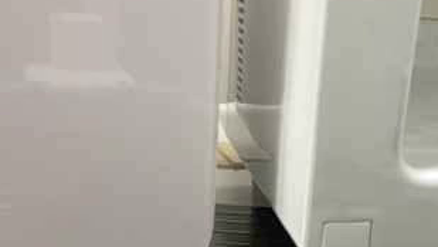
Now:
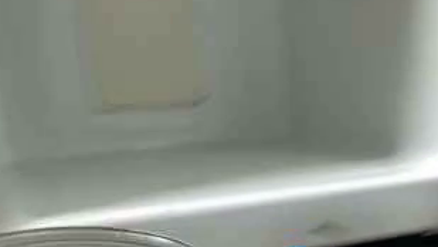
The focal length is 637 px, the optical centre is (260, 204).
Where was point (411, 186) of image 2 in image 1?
out of view
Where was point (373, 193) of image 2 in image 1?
out of view
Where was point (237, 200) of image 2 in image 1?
out of view
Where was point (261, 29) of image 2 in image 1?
out of view
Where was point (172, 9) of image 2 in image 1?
out of view
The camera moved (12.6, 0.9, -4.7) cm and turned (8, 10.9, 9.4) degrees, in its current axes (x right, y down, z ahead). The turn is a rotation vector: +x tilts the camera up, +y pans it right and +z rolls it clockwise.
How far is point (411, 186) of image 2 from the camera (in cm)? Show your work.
Match in image 1: out of view, so can't triangulate
Estimated depth ~ 36.1 cm
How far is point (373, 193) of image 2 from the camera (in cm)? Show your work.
Match in image 1: out of view, so can't triangulate
Estimated depth ~ 35.7 cm
